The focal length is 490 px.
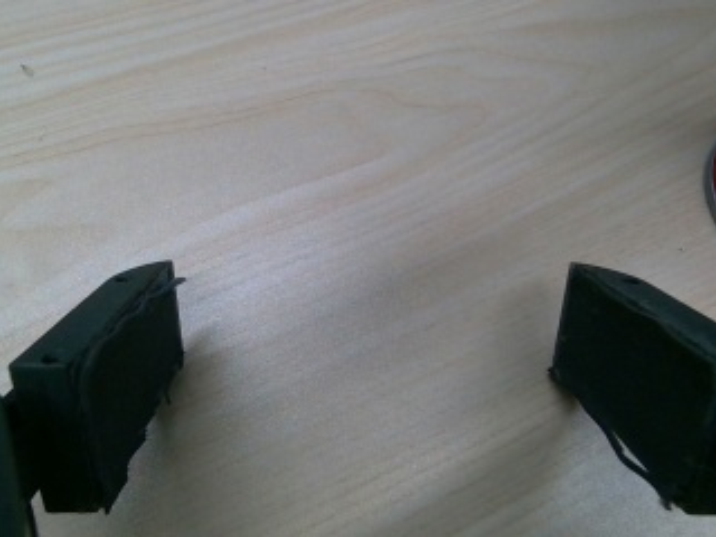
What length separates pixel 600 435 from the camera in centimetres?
10.0

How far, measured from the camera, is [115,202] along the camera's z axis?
119 mm

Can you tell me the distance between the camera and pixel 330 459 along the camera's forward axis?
3.69 inches

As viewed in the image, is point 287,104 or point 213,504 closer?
point 213,504

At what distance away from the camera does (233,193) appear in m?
0.12

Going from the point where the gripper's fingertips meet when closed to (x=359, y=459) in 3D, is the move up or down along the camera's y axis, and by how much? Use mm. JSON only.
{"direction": "down", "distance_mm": 31}

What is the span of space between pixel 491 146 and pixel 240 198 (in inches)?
2.75

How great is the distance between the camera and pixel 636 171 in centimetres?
13.5

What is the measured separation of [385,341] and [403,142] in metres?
0.06

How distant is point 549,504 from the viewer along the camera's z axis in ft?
0.31

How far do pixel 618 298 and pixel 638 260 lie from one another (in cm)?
5.2

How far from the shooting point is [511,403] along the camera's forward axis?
10.2 centimetres

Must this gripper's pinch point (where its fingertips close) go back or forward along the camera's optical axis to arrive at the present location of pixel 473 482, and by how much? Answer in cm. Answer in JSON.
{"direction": "back", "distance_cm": 1.9}

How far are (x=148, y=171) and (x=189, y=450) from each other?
73mm

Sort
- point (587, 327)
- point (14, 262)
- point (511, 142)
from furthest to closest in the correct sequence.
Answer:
point (511, 142) → point (14, 262) → point (587, 327)

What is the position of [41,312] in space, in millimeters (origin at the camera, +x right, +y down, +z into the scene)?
(-71, 10, 104)

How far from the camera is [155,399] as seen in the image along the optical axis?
7.6cm

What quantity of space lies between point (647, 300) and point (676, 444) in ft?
0.07

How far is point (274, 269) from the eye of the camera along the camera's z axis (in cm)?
11.3

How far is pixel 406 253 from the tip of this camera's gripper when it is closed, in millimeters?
14

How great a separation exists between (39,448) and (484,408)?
0.08 metres

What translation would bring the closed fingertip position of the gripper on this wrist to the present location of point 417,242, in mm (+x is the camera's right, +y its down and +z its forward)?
(11, -13, 6)

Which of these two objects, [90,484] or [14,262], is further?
[14,262]

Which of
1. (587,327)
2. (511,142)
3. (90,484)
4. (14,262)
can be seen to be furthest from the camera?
(511,142)

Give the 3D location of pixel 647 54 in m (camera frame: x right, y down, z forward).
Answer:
(0.092, -0.068, 0.160)

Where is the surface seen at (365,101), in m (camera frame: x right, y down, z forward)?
(0.002, -0.049, 0.142)

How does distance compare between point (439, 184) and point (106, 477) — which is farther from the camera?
point (439, 184)
